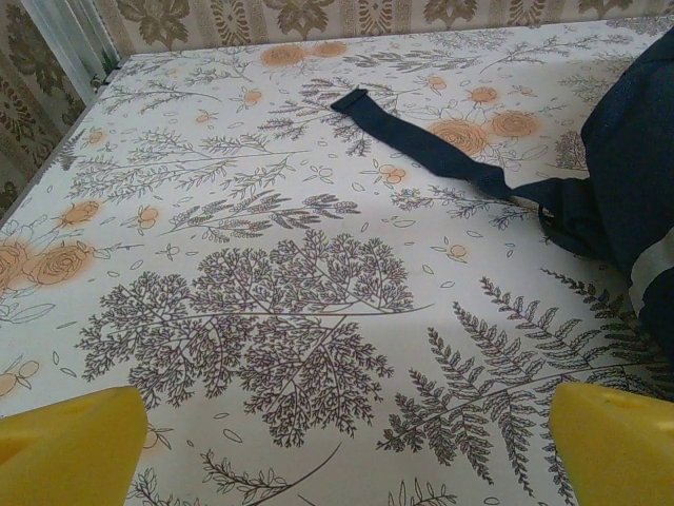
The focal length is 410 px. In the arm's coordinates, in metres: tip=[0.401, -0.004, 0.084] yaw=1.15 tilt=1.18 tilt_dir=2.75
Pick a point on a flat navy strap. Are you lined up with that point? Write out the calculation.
Flat navy strap: at (421, 142)
Spot straight below the gripper: (362, 478)
Error right in the image: about 0.044 m
Error up in the image: about 0.185 m
Image right, in the arm's axes = (cos(yaw), sin(yaw)) = (cos(1.15), sin(1.15)) = (0.408, 0.913)
Image up, in the arm's axes = (-sin(yaw), cos(yaw)) = (-0.913, 0.408)
Move = error right * image right + error up * image up = 0.044 * (0.408, 0.913) + 0.185 * (-0.913, 0.408) = (-0.151, 0.116) m
Goal = tip + move = (0.401, -0.004) + (-0.151, 0.116) = (0.250, 0.112) m
Length of the move = sqrt((-0.151)^2 + 0.116^2) = 0.190 m
Lined up (within 0.02 m)? 0.190 >= 0.02, so no
